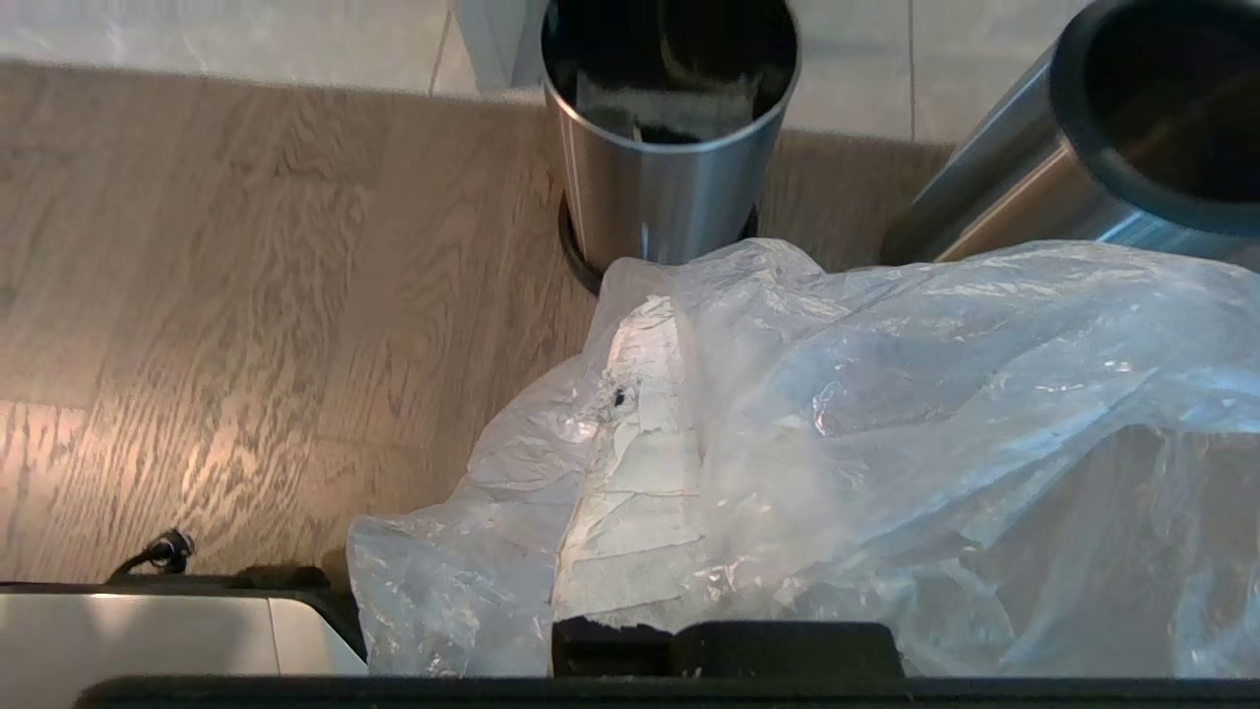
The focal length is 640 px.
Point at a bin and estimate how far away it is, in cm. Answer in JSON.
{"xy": [671, 70], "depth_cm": 61.9}
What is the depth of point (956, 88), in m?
0.83
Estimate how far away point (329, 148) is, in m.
0.81
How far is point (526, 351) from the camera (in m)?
0.73
